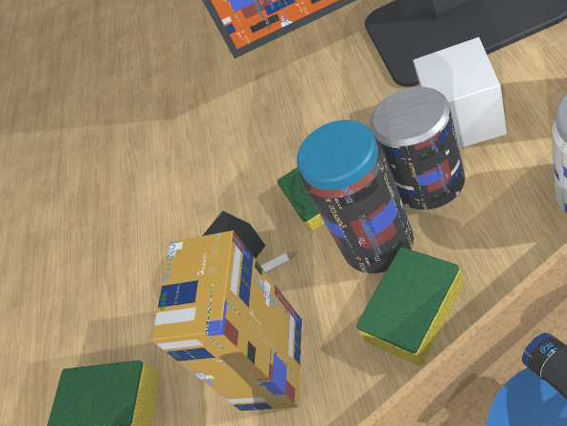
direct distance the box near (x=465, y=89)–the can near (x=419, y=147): 4.0 inches
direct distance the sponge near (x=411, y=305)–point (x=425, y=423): 3.9 inches
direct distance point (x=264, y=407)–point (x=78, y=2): 40.4 inches
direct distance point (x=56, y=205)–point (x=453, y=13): 24.0 inches
